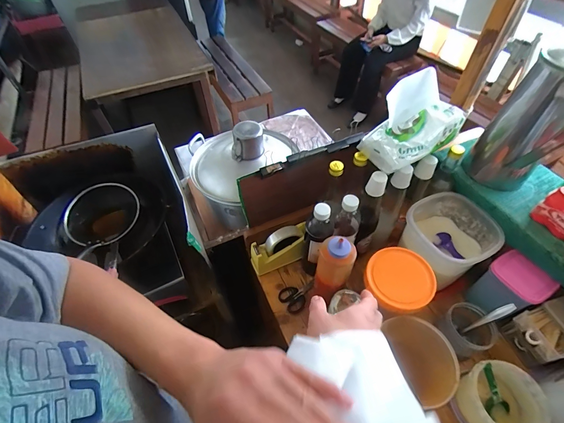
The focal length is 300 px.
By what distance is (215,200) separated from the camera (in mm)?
794

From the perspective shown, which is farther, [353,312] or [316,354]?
[353,312]

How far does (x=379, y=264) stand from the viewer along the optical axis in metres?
0.571

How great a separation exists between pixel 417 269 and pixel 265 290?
0.357 meters

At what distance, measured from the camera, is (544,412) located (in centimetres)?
49.0

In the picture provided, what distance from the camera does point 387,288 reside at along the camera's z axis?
0.547m

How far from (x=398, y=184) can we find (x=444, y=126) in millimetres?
136

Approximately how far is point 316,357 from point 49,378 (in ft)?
0.718

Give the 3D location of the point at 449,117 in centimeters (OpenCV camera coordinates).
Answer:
(32.8, -18.4, 58.0)

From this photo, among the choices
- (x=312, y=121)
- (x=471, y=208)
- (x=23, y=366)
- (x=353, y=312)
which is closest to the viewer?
(x=23, y=366)

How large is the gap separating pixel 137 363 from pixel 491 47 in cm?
78.0

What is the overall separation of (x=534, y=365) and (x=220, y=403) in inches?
27.58

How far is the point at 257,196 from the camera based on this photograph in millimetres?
674

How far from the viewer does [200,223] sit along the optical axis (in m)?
1.165

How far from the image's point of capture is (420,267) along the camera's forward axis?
1.834 ft

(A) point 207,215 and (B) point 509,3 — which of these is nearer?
(B) point 509,3

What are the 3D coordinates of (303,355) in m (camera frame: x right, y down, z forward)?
(0.022, 0.143, 0.293)

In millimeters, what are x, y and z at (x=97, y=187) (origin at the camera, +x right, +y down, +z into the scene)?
(-532, -70, 855)

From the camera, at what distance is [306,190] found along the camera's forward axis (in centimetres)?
68.4

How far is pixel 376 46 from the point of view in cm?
217.5

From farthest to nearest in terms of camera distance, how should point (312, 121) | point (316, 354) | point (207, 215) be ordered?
point (312, 121)
point (207, 215)
point (316, 354)

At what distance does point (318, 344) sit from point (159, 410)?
0.171m

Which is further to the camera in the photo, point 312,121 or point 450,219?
point 312,121
